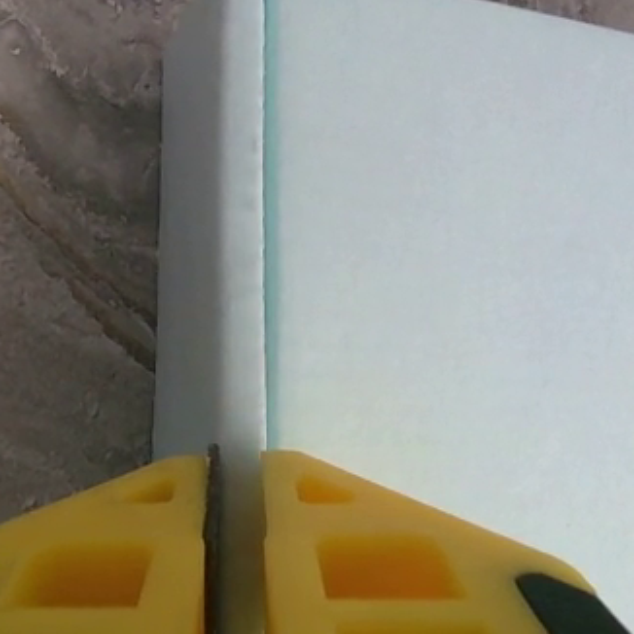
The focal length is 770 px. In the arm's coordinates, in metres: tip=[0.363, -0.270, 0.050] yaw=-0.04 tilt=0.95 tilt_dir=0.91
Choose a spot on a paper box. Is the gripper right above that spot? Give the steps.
Paper box: at (524, 327)
Going straight down, the gripper lands at: (85, 482)
Offset right in the picture ≈ 0.043 m
Offset up in the picture ≈ 0.023 m
Picture right, in the arm's axes = (cos(yaw), sin(yaw)) = (cos(-0.04), sin(-0.04)) = (0.999, -0.040)
Picture up, in the arm's axes = (-sin(yaw), cos(yaw)) = (0.040, 0.999)
Move = offset right · picture right + offset up · picture up = 0.043 · (0.999, -0.040) + 0.023 · (0.040, 0.999) = (0.044, 0.021) m
Target = tip + move = (0.363, -0.270) + (0.044, 0.021) = (0.407, -0.249) m
Distance to move = √(0.044² + 0.021²) = 0.049 m
Lined up (within 0.02 m)? 0.049 ≥ 0.02, so no
